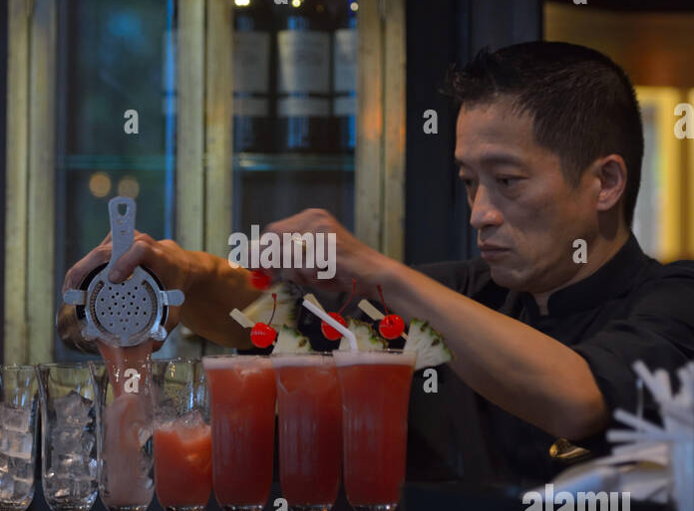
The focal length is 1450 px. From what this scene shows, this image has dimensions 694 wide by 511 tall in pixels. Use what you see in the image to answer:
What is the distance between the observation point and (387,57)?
10.0 ft

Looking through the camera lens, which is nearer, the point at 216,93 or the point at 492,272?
the point at 492,272

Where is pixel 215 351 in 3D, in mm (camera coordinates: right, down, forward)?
(-279, 204, 3074)

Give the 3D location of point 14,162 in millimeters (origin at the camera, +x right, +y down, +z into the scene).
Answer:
(-687, -192, 2981)

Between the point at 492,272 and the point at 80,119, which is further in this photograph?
the point at 80,119

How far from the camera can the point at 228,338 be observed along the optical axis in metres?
2.13

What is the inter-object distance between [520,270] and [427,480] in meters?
1.02

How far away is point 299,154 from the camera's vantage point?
3.12 m

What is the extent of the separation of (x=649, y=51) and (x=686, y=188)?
4.21 metres

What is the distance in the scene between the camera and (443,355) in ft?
4.81

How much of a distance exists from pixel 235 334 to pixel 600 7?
2175mm

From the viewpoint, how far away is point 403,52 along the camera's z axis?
9.97 feet

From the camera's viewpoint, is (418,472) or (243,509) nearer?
(243,509)

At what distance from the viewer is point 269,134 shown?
123 inches

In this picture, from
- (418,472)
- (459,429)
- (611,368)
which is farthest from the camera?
(418,472)

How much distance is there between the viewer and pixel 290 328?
1.51 metres

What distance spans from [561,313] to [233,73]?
1.27 meters

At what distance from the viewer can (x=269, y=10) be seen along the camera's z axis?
312cm

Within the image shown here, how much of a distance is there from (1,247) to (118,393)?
166cm

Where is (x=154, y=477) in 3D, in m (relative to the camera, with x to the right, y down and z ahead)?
(-0.19, 0.22, 1.40)

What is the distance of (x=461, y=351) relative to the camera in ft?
5.36

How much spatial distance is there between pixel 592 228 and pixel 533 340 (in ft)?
1.43

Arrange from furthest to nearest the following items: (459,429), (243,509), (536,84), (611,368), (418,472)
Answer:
1. (418,472)
2. (459,429)
3. (536,84)
4. (611,368)
5. (243,509)
